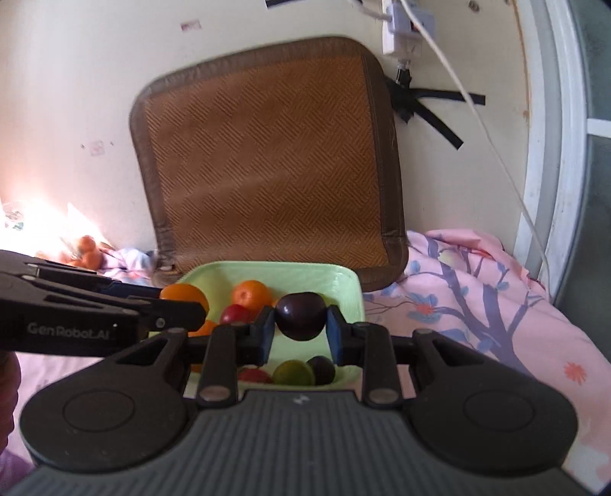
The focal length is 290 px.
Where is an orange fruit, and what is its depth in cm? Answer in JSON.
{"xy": [253, 295], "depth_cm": 27.5}
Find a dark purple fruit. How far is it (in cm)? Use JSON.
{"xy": [300, 312], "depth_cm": 14.0}
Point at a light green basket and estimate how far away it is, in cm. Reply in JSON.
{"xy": [336, 283], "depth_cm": 28.1}
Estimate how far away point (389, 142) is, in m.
0.355
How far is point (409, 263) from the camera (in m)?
0.376
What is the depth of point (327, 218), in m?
0.400
